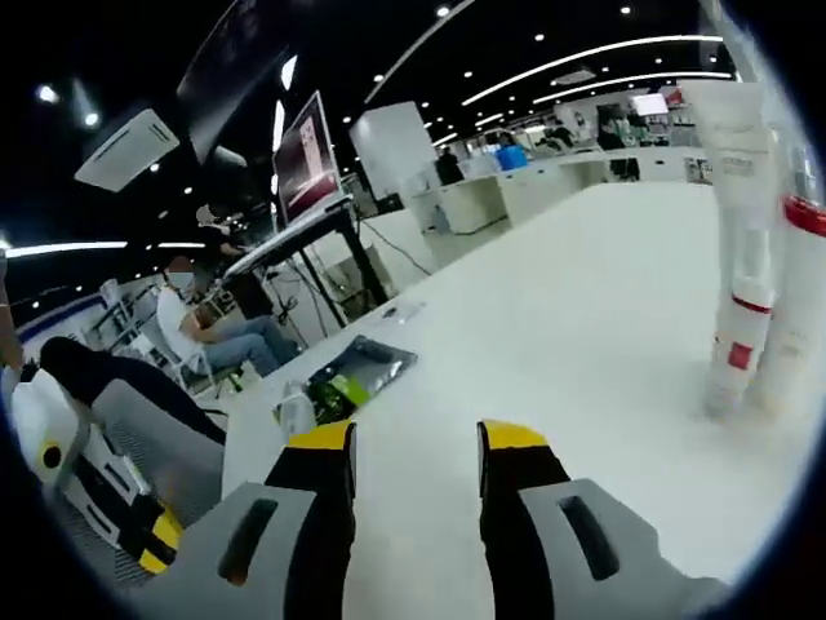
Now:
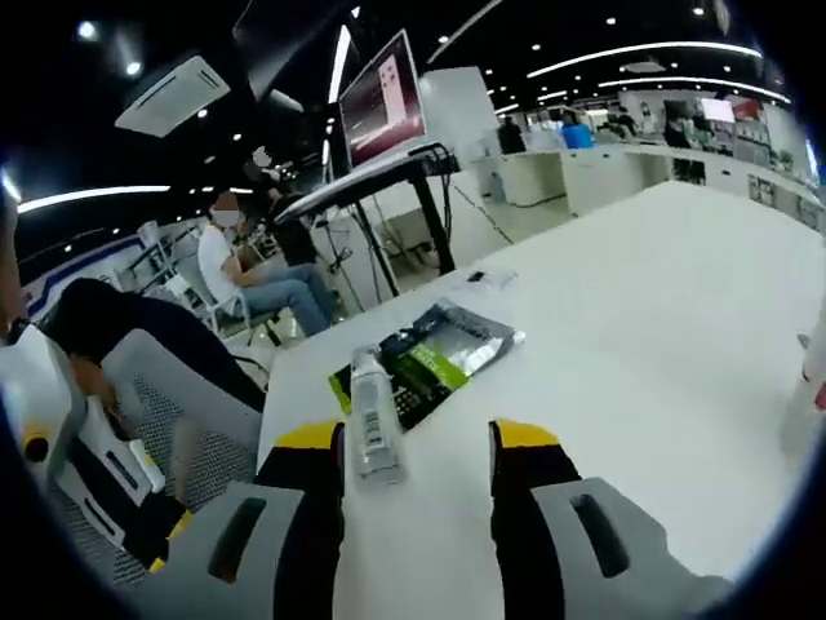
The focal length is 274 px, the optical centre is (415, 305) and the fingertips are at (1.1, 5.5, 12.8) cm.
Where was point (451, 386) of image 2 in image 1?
[357, 405]
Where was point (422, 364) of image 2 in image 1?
[338, 390]
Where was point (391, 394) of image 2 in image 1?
[314, 417]
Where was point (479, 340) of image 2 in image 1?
[383, 366]
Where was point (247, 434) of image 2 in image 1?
[213, 464]
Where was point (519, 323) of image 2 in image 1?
[421, 347]
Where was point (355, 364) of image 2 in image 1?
[285, 395]
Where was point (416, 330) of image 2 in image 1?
[336, 363]
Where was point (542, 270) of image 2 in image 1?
[448, 298]
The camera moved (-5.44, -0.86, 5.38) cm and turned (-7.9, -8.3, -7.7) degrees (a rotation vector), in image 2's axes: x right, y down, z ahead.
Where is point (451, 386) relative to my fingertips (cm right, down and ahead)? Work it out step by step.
In image 1: (357, 405)
Lens distortion: too large to triangulate
Estimated depth: about 20.1 cm
Right of the camera: about 2.7 cm
Down from the camera: about 6.2 cm
From the fingertips = (right, down, depth) - fingertips = (2.7, 6.2, 20.1) - (1.1, 5.5, 12.8) = (1.6, 0.7, 7.3) cm
Is that point where the fingertips would close? no
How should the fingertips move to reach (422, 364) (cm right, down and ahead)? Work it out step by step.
In image 1: (338, 390)
Lens distortion: too large to triangulate
Estimated depth: about 23.2 cm
Right of the camera: about 0.7 cm
Down from the camera: about 5.2 cm
From the fingertips = (right, down, depth) - fingertips = (0.7, 5.2, 23.2) - (1.1, 5.5, 12.8) = (-0.4, -0.3, 10.4) cm
Is that point where the fingertips would close? no
